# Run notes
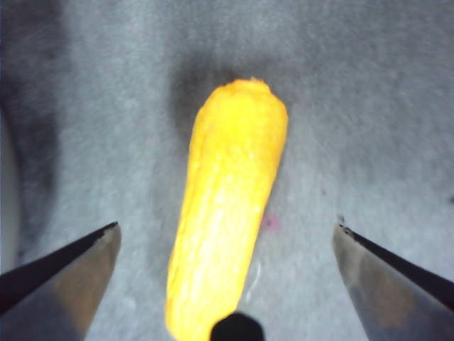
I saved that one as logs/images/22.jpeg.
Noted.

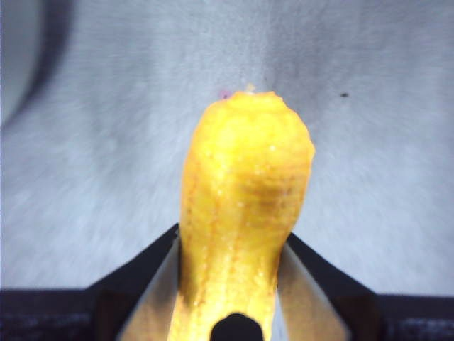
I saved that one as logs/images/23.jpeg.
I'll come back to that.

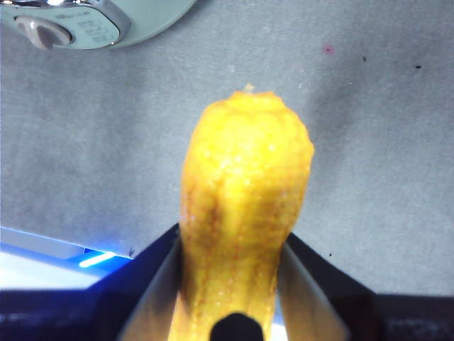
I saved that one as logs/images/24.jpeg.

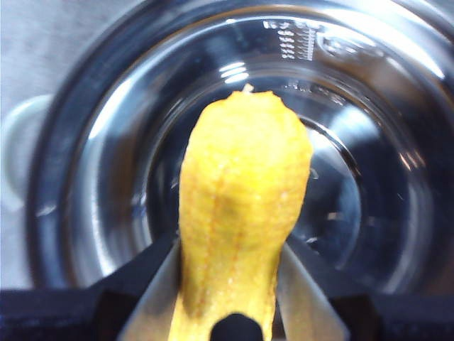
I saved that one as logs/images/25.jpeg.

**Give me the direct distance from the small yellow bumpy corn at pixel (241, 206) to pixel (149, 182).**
15.5 centimeters

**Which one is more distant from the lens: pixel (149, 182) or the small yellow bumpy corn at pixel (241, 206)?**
pixel (149, 182)

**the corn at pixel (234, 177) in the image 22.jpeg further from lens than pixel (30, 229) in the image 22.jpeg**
no

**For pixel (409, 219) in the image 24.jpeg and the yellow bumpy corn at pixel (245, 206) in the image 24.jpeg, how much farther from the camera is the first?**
22.8 centimeters

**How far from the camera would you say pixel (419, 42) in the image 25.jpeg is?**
14.2 centimeters

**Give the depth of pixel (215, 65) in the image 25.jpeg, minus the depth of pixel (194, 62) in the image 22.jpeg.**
3.1 centimeters

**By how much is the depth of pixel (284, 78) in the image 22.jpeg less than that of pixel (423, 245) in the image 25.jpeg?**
3.5 centimeters

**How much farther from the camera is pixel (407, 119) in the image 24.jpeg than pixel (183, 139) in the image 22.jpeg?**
14.9 centimeters

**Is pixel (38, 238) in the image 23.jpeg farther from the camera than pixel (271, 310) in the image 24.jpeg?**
yes

